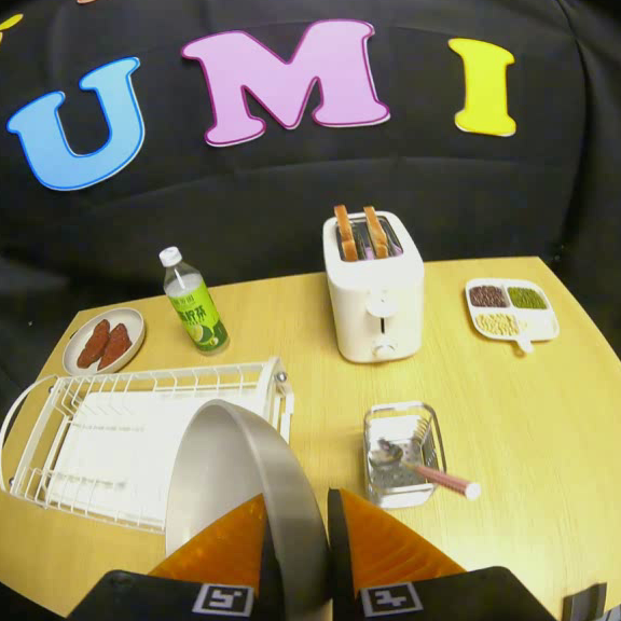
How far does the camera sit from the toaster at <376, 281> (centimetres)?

38.9 cm

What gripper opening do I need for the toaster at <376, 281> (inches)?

4.4 in

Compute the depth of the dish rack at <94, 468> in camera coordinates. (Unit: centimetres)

41.2 cm

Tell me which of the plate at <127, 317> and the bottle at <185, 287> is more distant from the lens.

The plate

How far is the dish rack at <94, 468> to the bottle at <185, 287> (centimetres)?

32.8 cm

